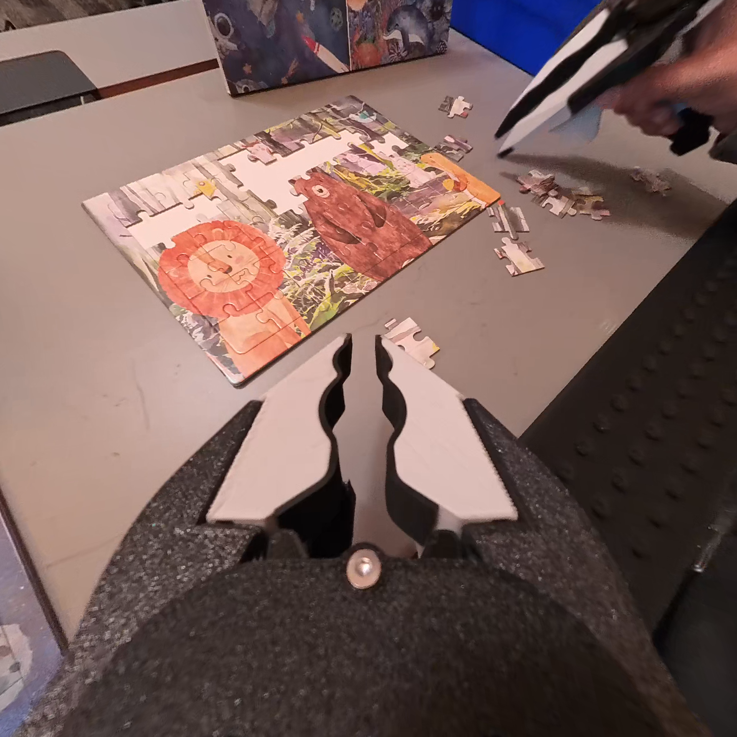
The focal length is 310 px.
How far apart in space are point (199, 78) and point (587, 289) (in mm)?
462

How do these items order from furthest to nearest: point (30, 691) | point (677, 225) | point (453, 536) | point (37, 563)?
point (677, 225)
point (37, 563)
point (30, 691)
point (453, 536)

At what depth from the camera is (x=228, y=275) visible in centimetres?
23.6

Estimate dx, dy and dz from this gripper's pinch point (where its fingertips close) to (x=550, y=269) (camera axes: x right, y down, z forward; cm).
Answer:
(15.8, -7.2, 11.6)

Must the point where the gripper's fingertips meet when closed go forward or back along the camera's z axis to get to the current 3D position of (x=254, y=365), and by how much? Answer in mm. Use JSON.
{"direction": "forward", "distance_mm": 55}

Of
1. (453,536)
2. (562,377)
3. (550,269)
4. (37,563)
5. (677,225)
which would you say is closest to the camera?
(453,536)

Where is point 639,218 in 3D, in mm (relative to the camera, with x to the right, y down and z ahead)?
(269, -149, 307)

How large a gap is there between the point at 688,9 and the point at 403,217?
213 mm

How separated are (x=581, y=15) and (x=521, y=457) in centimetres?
53.1

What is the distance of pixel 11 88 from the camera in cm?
30.9

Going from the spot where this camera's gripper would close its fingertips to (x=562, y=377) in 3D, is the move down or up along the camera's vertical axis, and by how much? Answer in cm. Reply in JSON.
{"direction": "down", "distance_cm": 2.1}

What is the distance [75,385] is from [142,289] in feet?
0.256

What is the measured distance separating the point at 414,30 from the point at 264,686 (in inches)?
22.77

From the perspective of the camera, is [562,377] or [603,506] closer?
[603,506]

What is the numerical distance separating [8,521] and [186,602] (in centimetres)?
19.7

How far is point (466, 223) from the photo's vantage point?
285mm

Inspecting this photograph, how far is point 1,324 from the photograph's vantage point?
0.670 ft

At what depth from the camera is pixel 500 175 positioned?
0.319 m

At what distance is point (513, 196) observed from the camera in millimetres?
306

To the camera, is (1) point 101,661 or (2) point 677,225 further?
(2) point 677,225

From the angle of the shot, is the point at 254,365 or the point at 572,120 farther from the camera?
the point at 572,120

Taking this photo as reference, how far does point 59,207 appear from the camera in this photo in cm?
25.0

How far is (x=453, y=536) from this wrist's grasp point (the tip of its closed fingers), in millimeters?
105

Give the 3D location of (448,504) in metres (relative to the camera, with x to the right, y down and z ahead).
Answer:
(0.017, 0.029, 0.065)

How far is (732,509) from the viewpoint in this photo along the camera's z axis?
0.594ft

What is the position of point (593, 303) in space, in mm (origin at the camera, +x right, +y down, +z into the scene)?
(186, -54, 256)

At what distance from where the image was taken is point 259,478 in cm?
7.1
